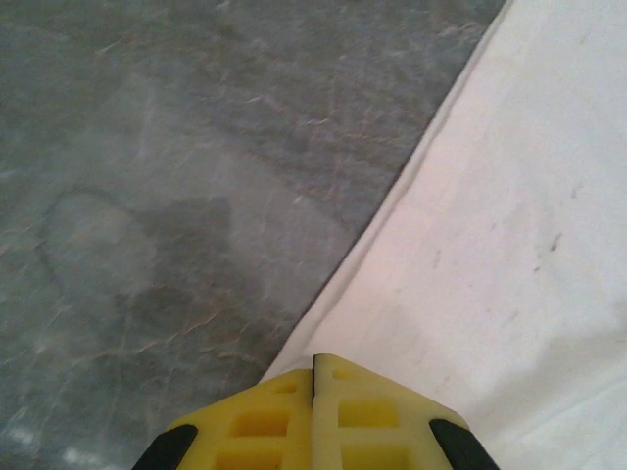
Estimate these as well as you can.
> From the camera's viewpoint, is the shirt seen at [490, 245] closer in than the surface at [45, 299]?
nope
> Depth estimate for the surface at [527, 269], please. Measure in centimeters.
18.9 centimeters
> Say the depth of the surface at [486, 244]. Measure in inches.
7.1 inches
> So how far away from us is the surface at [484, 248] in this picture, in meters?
0.181 meters
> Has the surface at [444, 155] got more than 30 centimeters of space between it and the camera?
nope
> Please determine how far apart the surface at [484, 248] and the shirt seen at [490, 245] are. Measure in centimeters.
0.4 centimeters
